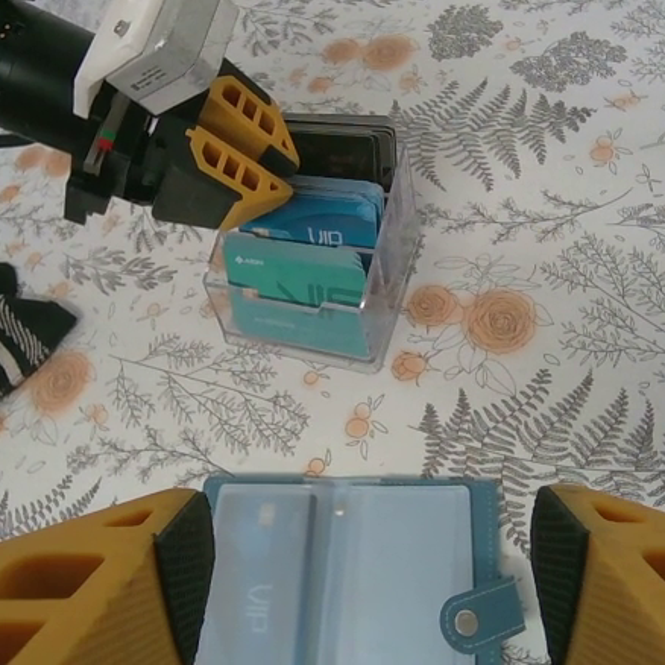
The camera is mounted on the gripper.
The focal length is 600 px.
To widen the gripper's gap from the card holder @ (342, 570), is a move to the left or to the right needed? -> right
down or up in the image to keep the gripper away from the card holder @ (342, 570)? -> up
